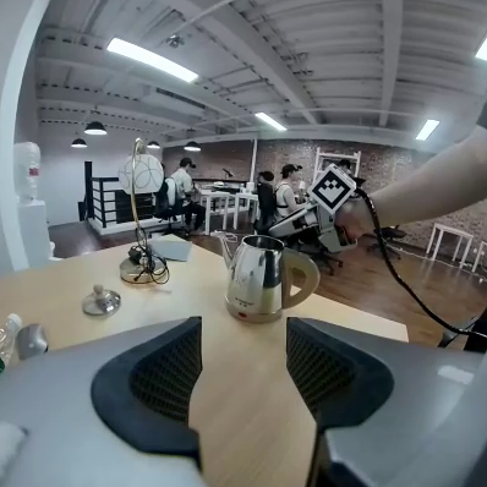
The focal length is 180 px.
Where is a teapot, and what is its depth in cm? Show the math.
Position in the image: (261, 267)
Endpoints: (230, 278), (318, 278)
Apparent span = 318 - 230 = 88 px
Actual span: about 19.4 cm
Depth = focal length * actual span / apparent span = 180 * 19.4 / 88 = 39.7 cm
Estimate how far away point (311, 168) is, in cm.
459.4
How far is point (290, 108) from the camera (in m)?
3.927
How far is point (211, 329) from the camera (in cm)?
36.6
